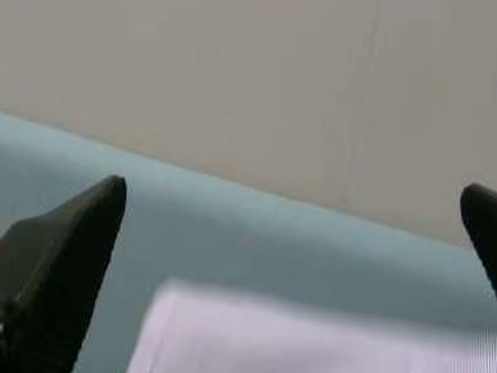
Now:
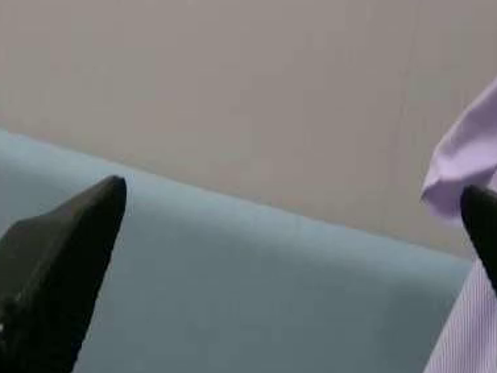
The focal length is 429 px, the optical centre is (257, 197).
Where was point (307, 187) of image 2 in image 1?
[265, 183]
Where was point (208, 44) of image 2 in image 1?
[167, 29]
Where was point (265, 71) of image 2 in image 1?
[225, 61]
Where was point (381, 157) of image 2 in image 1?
[340, 155]
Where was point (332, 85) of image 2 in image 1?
[293, 79]
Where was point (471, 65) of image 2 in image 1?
[429, 68]
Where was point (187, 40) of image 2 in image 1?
[145, 24]
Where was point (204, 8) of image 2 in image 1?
out of view
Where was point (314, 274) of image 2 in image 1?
[266, 271]
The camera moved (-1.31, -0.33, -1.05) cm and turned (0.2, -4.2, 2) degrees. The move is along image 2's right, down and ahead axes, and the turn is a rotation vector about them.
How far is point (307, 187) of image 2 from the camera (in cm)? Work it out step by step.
In image 1: (265, 183)
Lens distortion: small
Without the rotation = (265, 183) rotated by (-0.2, 4.2, -2) degrees = (296, 184)
Parallax in x = 296 − 307 = -11 px
Pixels from centre = 296 − 257 = 39 px
Depth = (focal length × move right − pixels from centre × move ahead) ÷ parallax = (429 × (-1.31) − 39 × (-1.05)) ÷ (-11) = (-561.99 − (-40.95)) ÷ (-11) = -521.04 ÷ (-11) = 47.4 cm
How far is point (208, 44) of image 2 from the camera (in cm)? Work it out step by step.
In image 1: (167, 29)
Lens distortion: small, but non-square pixels can throw off triangulation
Depth ≈ 47.6 cm
